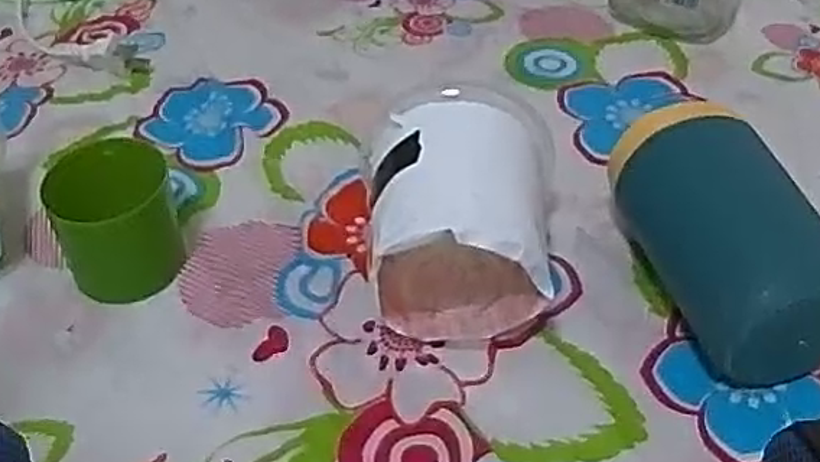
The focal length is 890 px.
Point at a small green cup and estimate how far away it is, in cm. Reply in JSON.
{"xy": [107, 176], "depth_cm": 35.9}
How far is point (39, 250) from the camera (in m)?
0.37
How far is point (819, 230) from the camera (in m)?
0.29
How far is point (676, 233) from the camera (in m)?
0.32
